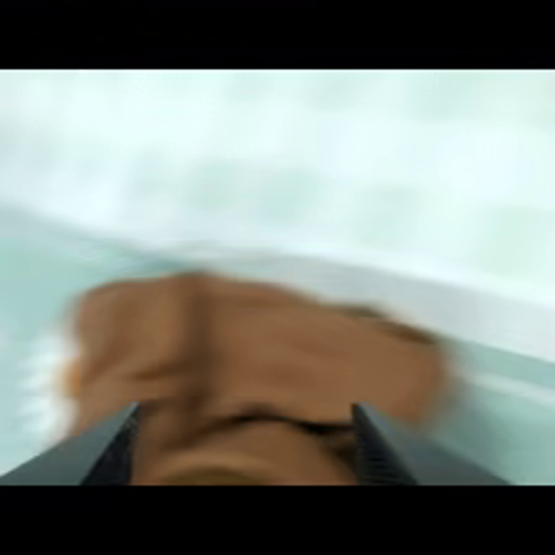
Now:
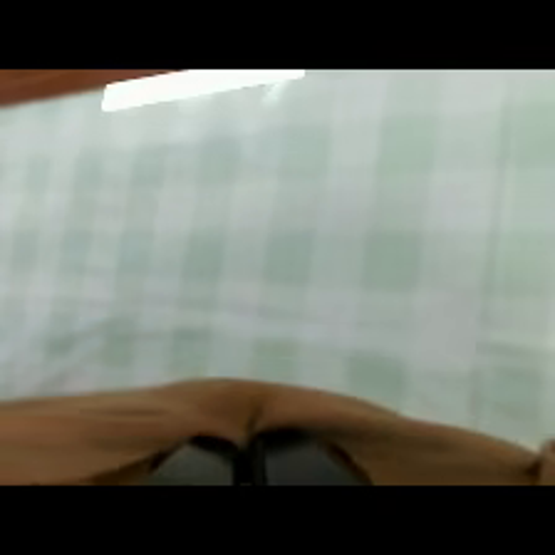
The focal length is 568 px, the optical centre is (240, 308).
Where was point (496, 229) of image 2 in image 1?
out of view
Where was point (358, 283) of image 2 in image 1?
out of view
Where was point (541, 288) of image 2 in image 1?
out of view
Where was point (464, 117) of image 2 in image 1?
out of view
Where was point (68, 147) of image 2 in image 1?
out of view
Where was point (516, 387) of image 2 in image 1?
out of view
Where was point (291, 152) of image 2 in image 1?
out of view
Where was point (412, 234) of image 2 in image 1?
out of view
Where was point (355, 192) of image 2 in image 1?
out of view
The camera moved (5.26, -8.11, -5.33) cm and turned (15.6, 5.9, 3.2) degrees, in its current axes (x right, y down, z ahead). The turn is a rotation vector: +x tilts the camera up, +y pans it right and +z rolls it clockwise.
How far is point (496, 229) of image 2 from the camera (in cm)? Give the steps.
Match in image 1: out of view, so can't triangulate
Estimated depth ~ 35.5 cm
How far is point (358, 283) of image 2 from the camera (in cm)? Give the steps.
Match in image 1: out of view, so can't triangulate
Estimated depth ~ 39.6 cm
